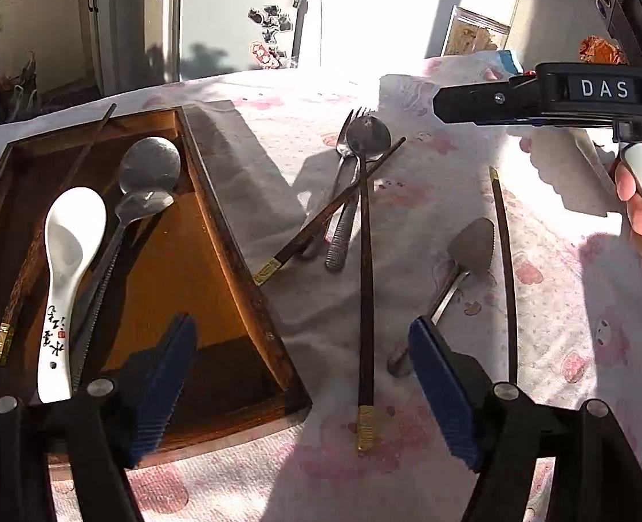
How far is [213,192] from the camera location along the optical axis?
20.6 centimetres

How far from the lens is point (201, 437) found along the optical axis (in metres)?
0.114

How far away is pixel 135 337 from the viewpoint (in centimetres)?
15.2

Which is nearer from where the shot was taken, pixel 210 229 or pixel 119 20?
pixel 210 229

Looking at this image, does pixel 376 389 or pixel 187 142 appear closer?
pixel 376 389

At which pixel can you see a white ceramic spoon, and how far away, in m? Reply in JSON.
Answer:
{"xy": [71, 259], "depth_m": 0.161}

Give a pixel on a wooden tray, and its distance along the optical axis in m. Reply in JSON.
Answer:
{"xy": [179, 267], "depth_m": 0.185}

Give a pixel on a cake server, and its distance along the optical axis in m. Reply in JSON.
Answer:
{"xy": [472, 245], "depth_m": 0.253}

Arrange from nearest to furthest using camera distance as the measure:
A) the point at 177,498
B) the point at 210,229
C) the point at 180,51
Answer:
the point at 177,498
the point at 210,229
the point at 180,51

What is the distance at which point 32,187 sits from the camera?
0.202 m

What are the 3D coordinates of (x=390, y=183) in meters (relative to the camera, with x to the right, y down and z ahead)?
(0.060, -0.065, 0.291)

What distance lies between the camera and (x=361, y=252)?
22.8 cm

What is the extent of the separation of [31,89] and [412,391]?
1.829m

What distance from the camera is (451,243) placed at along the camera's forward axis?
0.249 metres

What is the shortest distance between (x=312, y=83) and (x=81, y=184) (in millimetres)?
326

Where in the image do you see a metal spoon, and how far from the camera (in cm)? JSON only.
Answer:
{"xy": [375, 138], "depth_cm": 31.6}

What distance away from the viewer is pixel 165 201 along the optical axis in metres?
0.206

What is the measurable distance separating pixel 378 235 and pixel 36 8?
2.073m

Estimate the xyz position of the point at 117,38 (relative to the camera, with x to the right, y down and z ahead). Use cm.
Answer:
(-67.1, -72.4, 84.3)

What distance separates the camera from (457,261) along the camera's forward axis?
23.6 centimetres

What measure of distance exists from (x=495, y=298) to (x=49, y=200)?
1.068ft
